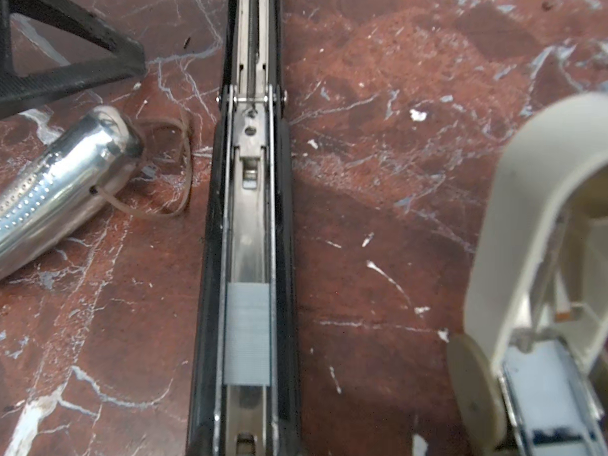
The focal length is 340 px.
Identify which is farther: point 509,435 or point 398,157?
point 398,157

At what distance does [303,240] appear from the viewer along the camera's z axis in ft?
0.437

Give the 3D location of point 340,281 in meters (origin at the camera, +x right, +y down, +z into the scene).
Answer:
(0.012, 0.018, 0.127)

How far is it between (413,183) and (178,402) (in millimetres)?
115

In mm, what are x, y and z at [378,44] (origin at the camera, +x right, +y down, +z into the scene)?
(31, -77, 166)

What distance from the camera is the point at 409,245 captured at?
0.130 meters

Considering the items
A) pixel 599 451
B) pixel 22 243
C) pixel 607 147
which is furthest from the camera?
pixel 22 243

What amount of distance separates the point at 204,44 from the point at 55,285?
0.136 meters

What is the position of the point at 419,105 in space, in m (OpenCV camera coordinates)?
(0.045, -0.046, 0.152)

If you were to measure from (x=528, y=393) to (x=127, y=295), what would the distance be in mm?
132

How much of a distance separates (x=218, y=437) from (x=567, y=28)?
0.621 feet

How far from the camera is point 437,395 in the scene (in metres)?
0.112

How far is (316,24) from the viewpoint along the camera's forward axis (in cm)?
17.5

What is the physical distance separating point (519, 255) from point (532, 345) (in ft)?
0.115

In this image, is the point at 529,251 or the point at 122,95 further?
the point at 122,95

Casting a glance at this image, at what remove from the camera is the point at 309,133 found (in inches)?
5.97

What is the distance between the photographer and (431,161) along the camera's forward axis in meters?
0.142

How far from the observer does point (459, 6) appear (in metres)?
0.170

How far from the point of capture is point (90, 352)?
121mm

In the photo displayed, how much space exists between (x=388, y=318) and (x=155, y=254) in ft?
0.307

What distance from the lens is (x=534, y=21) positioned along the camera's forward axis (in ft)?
0.534

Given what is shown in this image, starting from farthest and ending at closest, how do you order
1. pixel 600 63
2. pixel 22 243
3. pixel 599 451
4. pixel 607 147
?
pixel 600 63 > pixel 22 243 > pixel 599 451 > pixel 607 147
